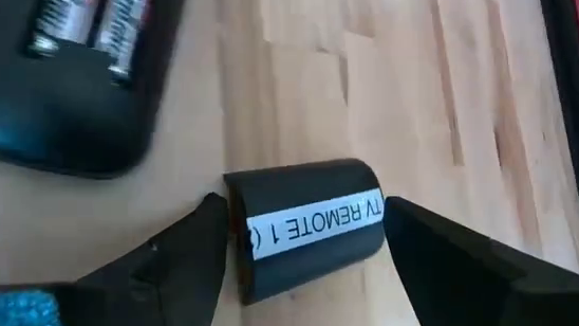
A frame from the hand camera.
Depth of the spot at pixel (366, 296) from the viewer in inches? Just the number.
5.1
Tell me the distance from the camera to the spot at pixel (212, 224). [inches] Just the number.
3.3
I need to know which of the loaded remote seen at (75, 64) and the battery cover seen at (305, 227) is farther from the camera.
battery cover
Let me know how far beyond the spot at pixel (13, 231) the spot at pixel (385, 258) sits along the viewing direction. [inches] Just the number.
2.7
